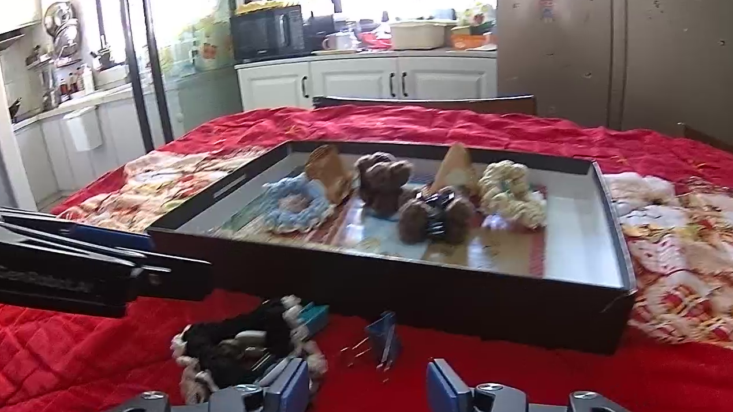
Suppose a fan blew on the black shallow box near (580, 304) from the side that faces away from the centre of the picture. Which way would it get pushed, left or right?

left

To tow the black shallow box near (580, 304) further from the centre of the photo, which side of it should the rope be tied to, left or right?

right

